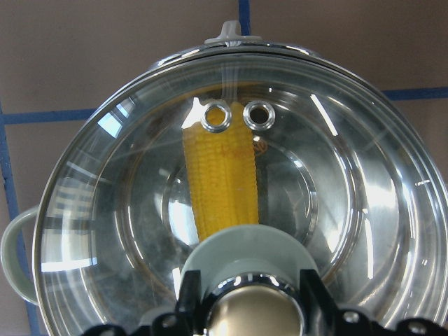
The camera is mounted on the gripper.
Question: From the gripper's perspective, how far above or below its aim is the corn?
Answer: 59 mm up

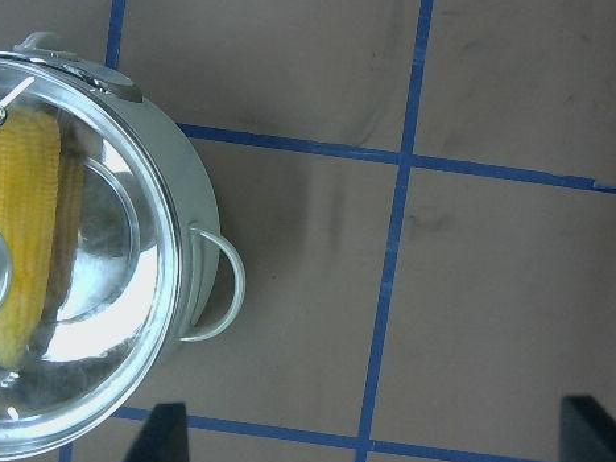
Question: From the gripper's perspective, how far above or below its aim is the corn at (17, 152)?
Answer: 58 mm up

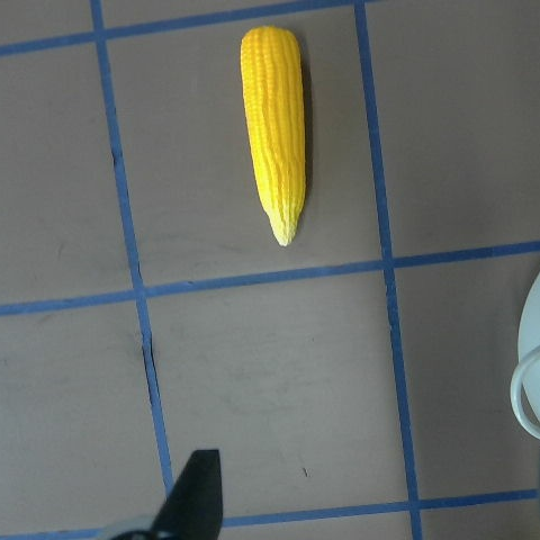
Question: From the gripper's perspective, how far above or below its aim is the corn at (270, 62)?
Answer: 200 mm up

